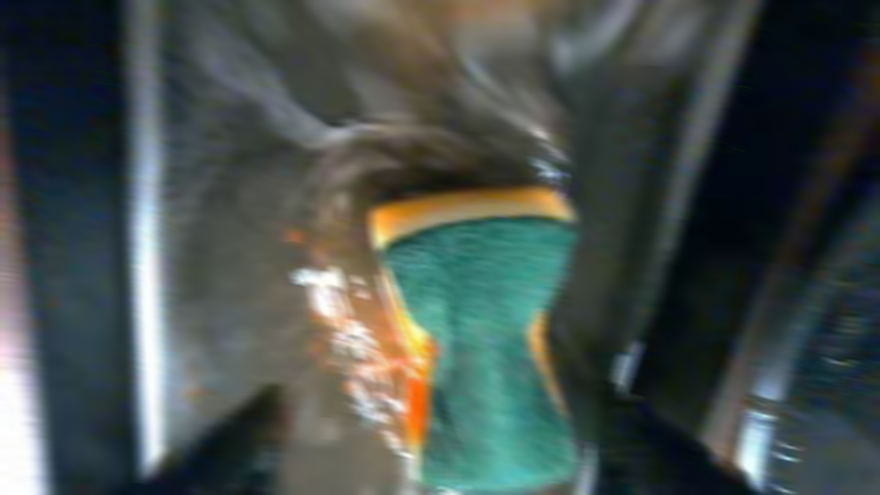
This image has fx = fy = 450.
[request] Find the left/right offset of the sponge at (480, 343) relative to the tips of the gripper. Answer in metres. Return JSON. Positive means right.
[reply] {"right_m": 0.011}
